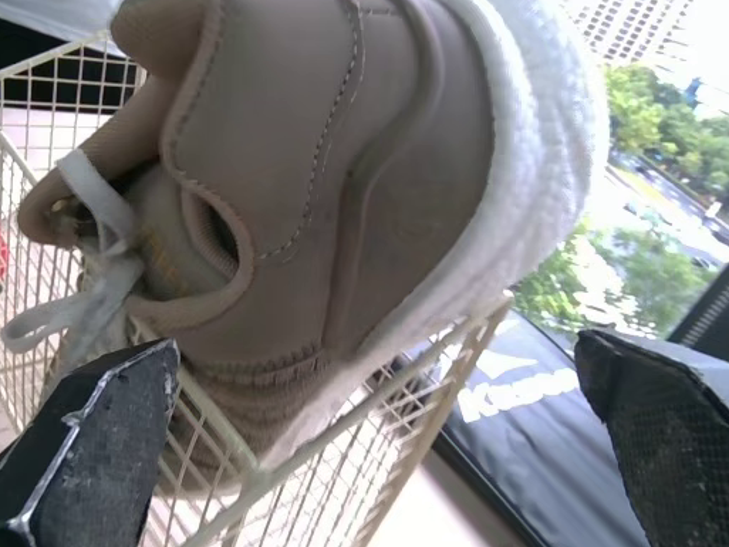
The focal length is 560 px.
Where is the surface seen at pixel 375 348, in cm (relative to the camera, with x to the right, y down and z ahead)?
(0.3, 1.9, 14.1)

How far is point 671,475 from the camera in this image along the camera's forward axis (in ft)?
0.248

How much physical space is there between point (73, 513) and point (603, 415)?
8.1 cm

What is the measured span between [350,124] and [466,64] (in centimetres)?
3.4

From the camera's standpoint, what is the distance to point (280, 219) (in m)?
0.113

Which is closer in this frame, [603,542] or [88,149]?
[88,149]

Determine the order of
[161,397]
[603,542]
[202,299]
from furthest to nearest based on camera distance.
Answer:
[603,542] → [202,299] → [161,397]

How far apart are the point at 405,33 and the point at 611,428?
0.086m

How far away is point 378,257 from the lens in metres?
0.128

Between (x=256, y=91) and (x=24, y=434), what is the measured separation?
7.1 centimetres

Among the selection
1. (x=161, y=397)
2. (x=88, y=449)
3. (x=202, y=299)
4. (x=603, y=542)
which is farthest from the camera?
(x=603, y=542)

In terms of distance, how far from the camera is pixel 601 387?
9.5 centimetres

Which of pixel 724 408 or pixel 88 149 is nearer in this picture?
pixel 724 408

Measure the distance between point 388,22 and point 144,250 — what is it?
0.256 feet

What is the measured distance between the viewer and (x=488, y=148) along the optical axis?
0.132 m

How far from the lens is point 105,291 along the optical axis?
134mm

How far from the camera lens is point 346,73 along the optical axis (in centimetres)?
11.1

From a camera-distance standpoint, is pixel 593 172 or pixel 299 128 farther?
pixel 593 172

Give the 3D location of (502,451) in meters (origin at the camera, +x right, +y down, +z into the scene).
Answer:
(0.094, 0.121, 0.379)

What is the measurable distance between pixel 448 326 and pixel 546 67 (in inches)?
2.83

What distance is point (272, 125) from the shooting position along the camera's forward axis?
10.8cm

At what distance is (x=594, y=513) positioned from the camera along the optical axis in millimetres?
362

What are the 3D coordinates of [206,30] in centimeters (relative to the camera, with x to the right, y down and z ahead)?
(-2.9, -4.5, 10.3)
